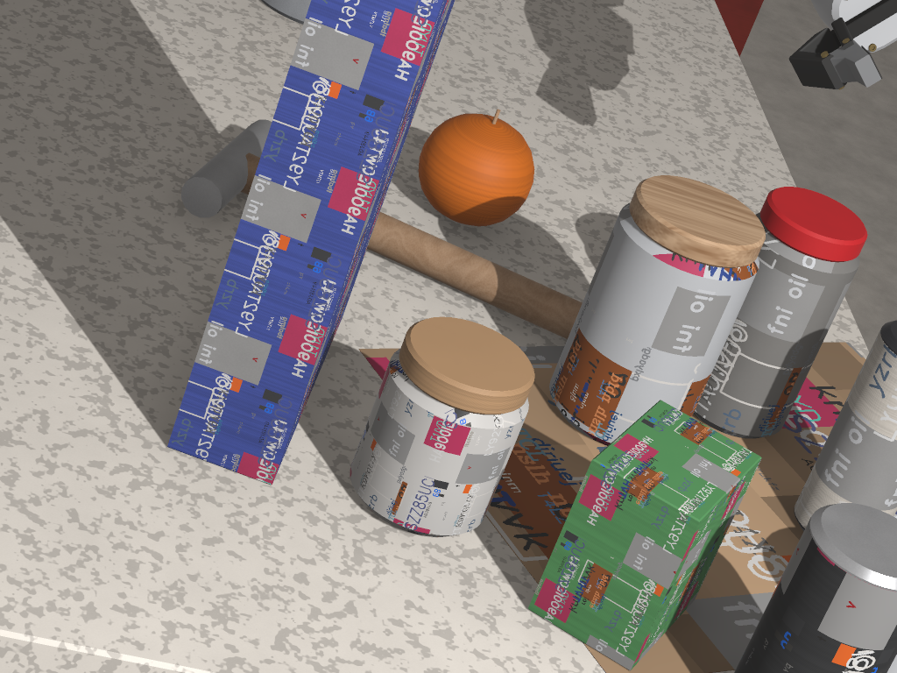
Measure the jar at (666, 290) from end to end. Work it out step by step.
Actual size ≈ 16.0 cm
Opposite edges: (599, 441), (713, 187)
Size in pixels = √((713 - 599)² + (441 - 187)²) = 278 px
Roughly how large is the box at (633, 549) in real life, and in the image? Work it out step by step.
Actual size ≈ 12.9 cm
Opposite edges: (588, 645), (695, 420)
Size in pixels = √((695 - 588)² + (645 - 420)²) = 249 px
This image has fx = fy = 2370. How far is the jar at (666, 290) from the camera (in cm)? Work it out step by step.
Depth = focal length × actual size / size in pixels = 2370 × 16.0 / 278 = 136.4 cm
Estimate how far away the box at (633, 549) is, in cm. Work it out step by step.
Depth = focal length × actual size / size in pixels = 2370 × 12.9 / 249 = 122.8 cm
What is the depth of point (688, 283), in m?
1.312
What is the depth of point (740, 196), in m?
1.741
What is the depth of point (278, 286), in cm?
117.4
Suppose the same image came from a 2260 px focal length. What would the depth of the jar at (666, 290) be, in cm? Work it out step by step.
Depth = focal length × actual size / size in pixels = 2260 × 16.0 / 278 = 130.1 cm
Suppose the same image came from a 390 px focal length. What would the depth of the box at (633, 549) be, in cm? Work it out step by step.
Depth = focal length × actual size / size in pixels = 390 × 12.9 / 249 = 20.2 cm
